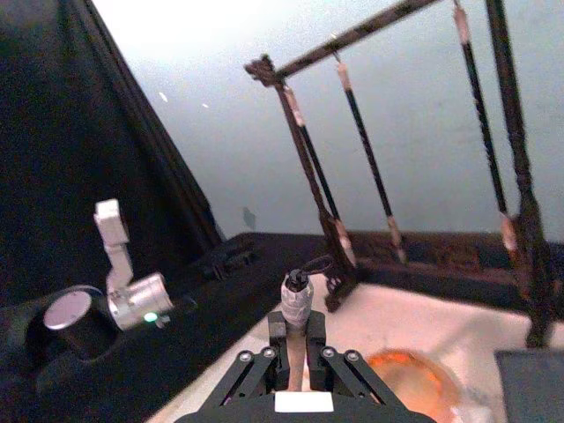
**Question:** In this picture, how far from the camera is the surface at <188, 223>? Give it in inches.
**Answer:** About 43.6 inches

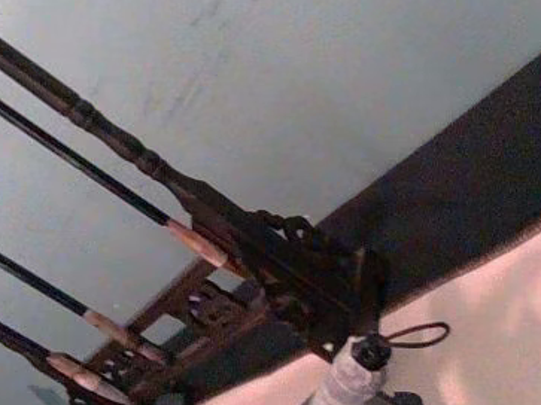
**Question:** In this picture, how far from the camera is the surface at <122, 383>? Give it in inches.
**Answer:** About 18.2 inches

